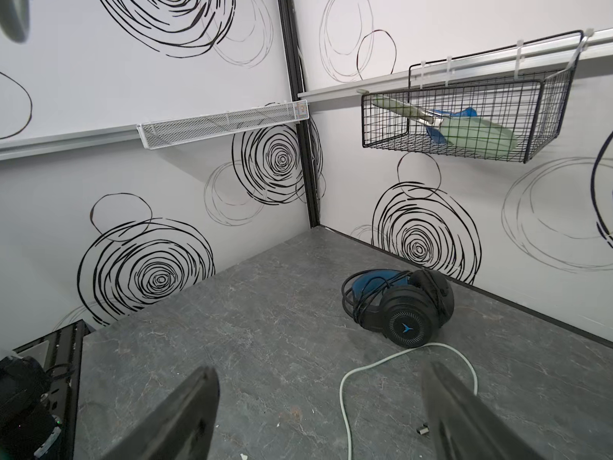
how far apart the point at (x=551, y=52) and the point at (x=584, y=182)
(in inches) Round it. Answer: 8in
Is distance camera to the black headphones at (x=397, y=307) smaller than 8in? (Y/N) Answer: N
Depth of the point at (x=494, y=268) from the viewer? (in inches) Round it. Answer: 21in
